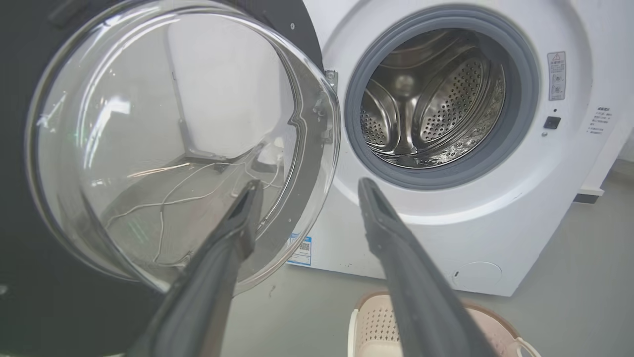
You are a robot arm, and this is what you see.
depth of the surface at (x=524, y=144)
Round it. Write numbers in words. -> forty-five centimetres
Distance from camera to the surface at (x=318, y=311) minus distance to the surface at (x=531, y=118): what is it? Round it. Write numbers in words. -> nineteen centimetres
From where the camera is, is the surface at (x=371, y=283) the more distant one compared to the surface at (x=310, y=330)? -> yep
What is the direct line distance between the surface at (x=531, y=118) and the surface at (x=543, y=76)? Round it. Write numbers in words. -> seven centimetres
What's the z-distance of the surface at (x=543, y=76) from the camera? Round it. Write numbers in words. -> thirty-nine centimetres
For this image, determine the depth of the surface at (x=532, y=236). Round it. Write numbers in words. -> fifty-one centimetres
